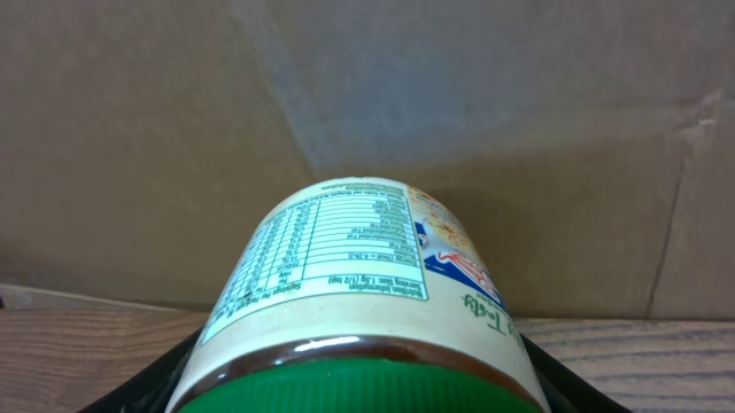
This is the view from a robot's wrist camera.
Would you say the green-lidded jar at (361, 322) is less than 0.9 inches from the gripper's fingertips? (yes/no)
no
